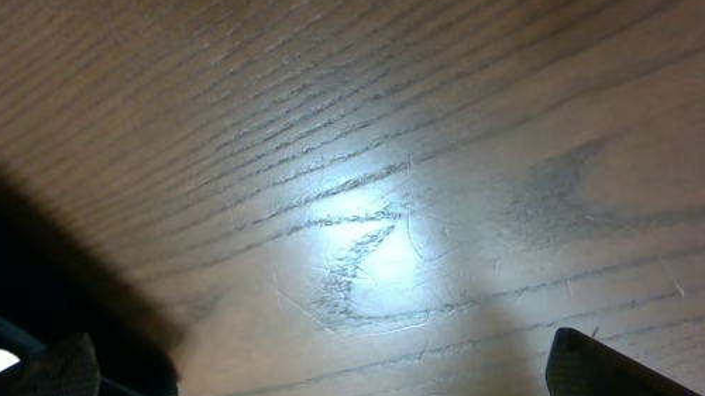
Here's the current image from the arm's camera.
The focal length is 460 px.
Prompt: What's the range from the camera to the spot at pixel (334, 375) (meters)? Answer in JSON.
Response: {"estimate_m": 0.22}

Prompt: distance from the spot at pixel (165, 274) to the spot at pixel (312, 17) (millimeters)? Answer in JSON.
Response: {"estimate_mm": 124}

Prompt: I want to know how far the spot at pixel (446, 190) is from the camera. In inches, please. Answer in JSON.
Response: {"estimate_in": 7}

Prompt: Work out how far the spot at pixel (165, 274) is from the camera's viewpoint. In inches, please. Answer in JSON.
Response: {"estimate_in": 8}

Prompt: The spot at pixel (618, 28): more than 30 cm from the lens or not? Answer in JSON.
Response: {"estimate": false}

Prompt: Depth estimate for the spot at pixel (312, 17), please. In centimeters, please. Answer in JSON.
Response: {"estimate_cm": 14}

